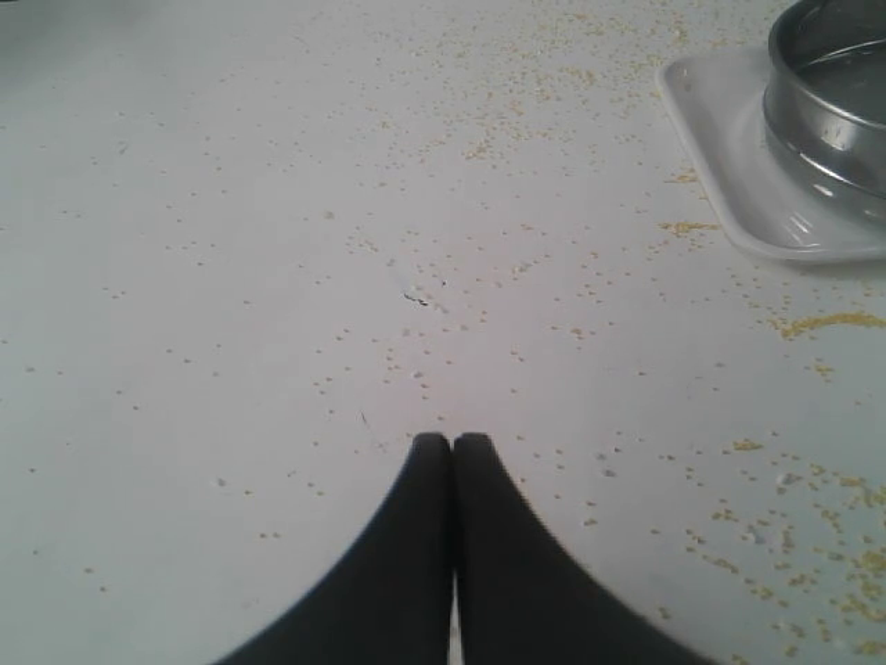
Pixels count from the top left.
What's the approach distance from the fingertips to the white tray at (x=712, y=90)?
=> ~33.8 centimeters
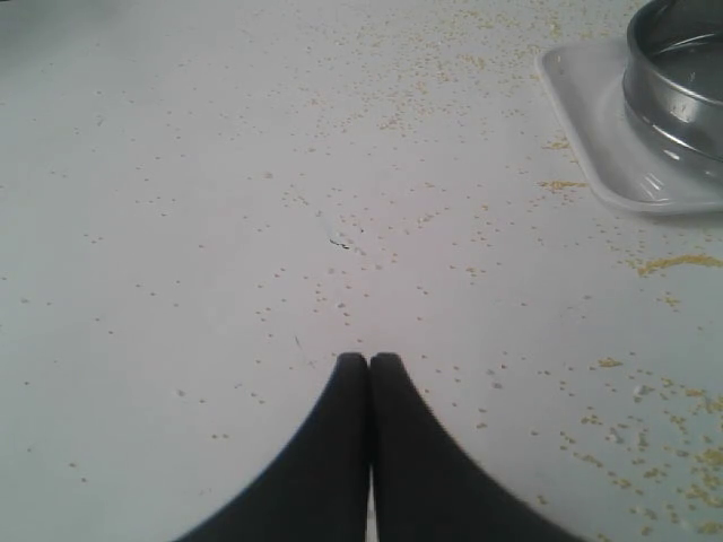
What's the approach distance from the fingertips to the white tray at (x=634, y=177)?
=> ~22.8 centimeters
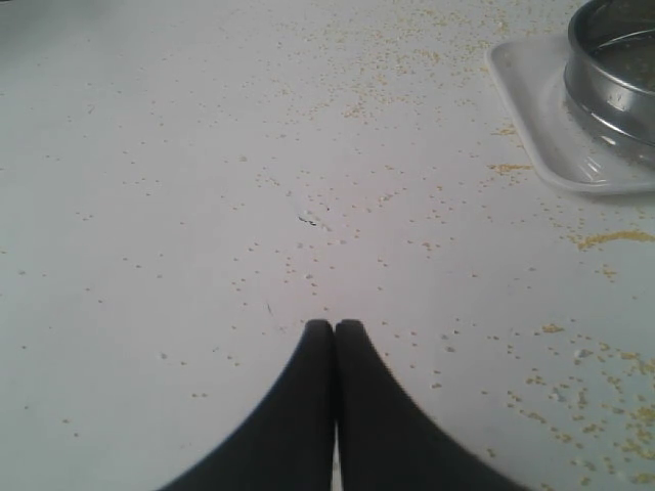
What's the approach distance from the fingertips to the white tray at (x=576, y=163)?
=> ~22.6 centimeters
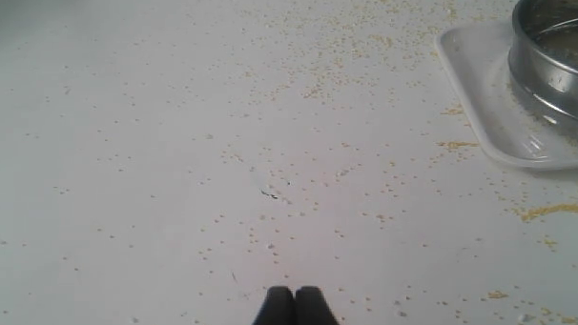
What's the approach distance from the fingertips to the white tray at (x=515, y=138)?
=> ~22.9 centimeters
